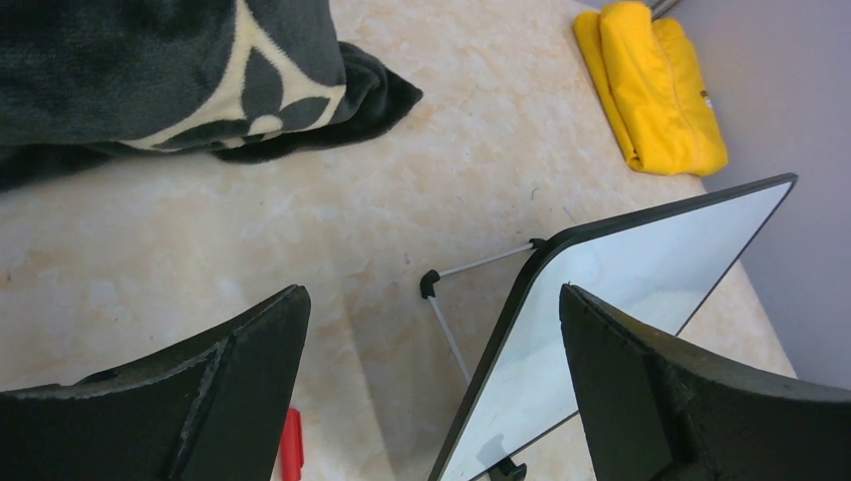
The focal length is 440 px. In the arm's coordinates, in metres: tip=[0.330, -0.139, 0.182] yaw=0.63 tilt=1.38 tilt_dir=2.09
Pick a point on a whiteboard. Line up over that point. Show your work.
Whiteboard: at (648, 258)
Going straight down, the gripper lands at: (308, 375)
Error right in the picture ~ 0.130 m
Error up in the picture ~ 0.045 m
Picture right, in the arm's axes = (cos(yaw), sin(yaw)) = (cos(0.63), sin(0.63)) = (0.808, 0.589)
Picture up, in the arm's axes = (-sin(yaw), cos(yaw)) = (-0.589, 0.808)
Move = error right * picture right + error up * picture up = 0.130 * (0.808, 0.589) + 0.045 * (-0.589, 0.808) = (0.079, 0.113) m
New position = tip + move = (0.330, -0.139) + (0.079, 0.113) = (0.409, -0.026) m
Distance to move = sqrt(0.079**2 + 0.113**2) = 0.138 m
Lined up already (within 0.02 m)? 0.138 >= 0.02, so no
